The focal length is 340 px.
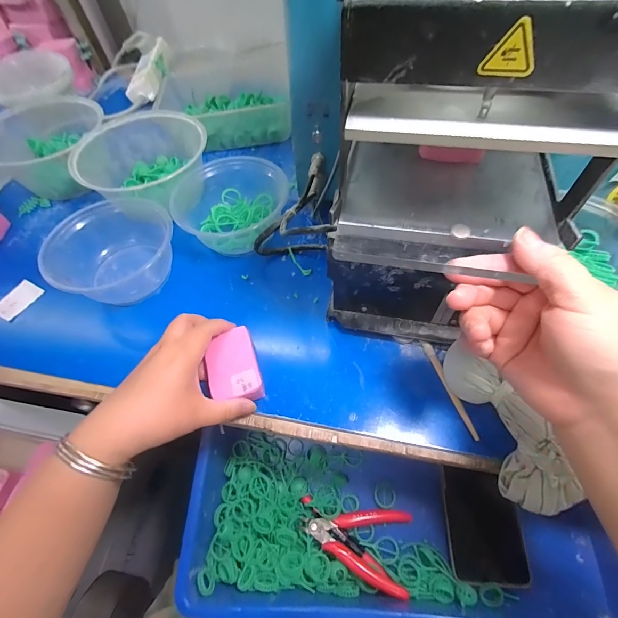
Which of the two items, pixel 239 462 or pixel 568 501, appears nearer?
pixel 568 501

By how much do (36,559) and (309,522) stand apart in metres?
0.25

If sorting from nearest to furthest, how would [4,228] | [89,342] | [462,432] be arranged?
[462,432] < [4,228] < [89,342]

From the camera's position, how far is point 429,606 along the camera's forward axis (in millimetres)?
339

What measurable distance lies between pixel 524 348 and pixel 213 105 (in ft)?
1.89

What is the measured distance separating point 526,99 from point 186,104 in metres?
0.56

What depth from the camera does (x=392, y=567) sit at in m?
0.36

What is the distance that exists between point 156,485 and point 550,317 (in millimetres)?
623

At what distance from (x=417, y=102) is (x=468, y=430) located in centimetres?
25.3

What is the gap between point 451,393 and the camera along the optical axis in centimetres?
30.4

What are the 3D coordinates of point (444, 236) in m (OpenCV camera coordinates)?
(0.086, -0.046, 0.215)

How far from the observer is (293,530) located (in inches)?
14.81

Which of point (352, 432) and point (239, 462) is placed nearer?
point (352, 432)

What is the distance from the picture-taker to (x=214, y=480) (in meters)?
0.38

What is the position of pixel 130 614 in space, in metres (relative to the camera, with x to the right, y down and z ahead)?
(-0.224, 0.383, 0.422)

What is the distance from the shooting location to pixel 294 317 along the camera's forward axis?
365 mm

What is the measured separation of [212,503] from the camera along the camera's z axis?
0.38 meters

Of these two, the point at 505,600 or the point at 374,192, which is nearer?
the point at 374,192

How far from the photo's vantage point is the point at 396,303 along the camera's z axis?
1.036 ft

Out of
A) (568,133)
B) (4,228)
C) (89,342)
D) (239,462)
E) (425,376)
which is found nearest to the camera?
(568,133)

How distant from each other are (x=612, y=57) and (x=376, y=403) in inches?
10.26

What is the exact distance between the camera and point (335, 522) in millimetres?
376

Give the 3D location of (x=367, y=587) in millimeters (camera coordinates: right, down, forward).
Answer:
(61, 291, 351)
